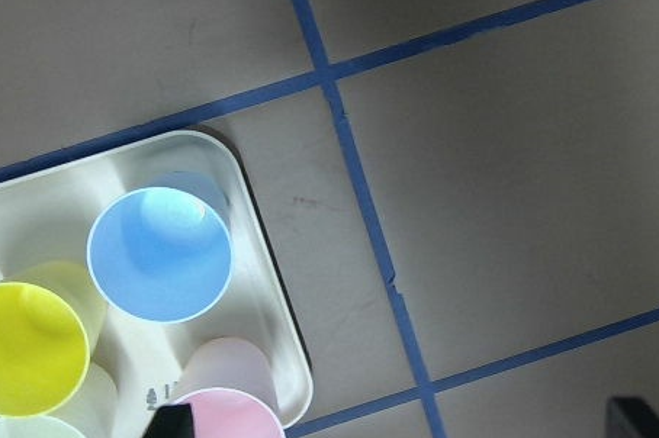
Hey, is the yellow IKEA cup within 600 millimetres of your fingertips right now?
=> yes
